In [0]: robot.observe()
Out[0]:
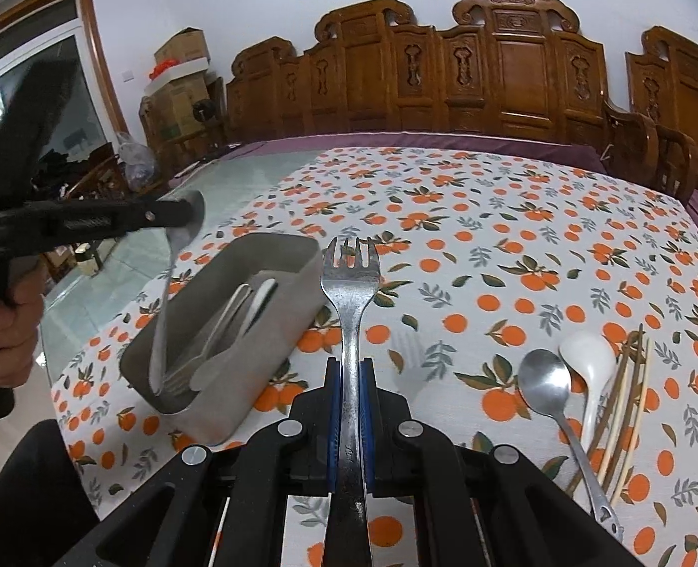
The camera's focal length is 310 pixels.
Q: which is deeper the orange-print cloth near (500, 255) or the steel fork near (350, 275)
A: The orange-print cloth
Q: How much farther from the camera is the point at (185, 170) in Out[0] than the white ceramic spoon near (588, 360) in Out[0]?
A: 1348 mm
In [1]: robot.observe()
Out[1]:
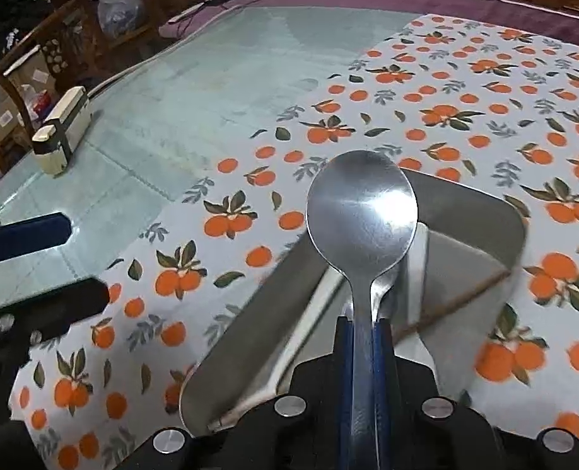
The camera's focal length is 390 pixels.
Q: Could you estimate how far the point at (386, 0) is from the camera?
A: 1017 mm
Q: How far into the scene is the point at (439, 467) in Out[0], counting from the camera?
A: 62 mm
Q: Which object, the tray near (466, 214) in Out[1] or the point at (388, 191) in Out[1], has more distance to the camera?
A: The tray near (466, 214) in Out[1]
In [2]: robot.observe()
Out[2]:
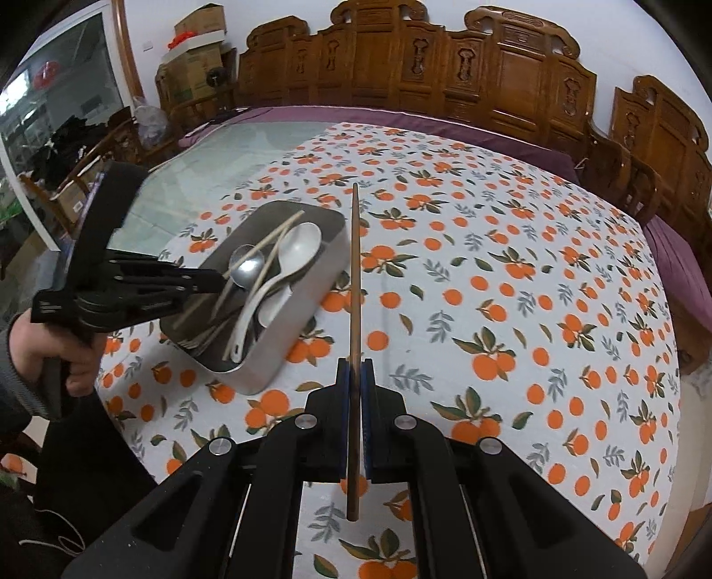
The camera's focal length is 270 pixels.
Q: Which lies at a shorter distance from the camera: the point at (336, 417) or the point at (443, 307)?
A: The point at (336, 417)
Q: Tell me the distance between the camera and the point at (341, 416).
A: 85 mm
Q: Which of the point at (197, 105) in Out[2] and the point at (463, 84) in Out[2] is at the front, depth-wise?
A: The point at (463, 84) in Out[2]
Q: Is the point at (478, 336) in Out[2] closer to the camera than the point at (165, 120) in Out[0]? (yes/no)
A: Yes
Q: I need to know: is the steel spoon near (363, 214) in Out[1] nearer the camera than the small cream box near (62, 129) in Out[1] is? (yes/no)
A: Yes
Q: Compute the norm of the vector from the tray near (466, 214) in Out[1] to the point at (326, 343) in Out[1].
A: 126 mm
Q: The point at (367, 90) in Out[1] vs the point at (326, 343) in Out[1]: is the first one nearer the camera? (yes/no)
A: No
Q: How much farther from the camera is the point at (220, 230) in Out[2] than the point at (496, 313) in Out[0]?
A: 136 mm
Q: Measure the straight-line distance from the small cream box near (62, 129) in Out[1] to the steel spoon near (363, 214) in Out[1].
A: 575 mm
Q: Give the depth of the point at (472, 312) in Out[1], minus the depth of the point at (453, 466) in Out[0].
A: 162 mm
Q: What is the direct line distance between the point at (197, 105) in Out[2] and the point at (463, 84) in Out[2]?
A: 1592 mm
